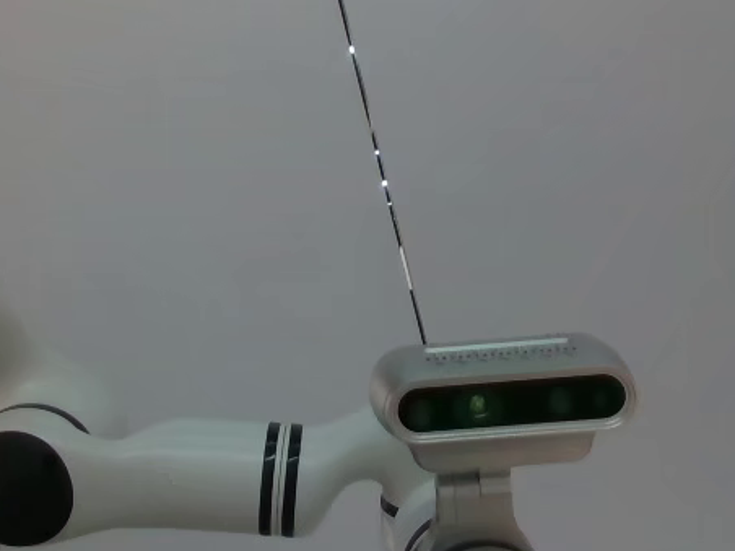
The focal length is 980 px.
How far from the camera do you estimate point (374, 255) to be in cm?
88.0

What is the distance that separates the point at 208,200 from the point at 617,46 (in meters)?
0.40

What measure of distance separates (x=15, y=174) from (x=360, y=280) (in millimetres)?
319

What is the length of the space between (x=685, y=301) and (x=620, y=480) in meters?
0.17

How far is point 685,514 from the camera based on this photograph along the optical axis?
87.3cm

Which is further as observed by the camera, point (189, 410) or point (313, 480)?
point (189, 410)

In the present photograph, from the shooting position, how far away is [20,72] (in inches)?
34.49

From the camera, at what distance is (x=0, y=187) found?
34.08 inches

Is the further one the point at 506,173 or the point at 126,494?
the point at 506,173

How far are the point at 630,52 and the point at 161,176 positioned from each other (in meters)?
0.44

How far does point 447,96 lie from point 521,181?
0.333ft

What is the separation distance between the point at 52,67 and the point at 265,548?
465 mm

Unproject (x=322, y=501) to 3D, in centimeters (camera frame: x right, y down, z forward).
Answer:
(-2.4, 12.1, 52.4)

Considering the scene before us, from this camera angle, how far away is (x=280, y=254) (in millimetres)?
876

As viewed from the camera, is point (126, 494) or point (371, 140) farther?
point (371, 140)

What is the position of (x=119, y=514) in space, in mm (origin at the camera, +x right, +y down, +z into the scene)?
(-130, 126, 515)

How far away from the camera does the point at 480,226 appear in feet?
2.92

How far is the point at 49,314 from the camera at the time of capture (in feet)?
2.82

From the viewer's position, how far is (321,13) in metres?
0.90

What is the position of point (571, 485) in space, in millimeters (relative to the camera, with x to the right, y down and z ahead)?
(180, 185, 873)

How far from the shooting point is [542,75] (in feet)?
2.96
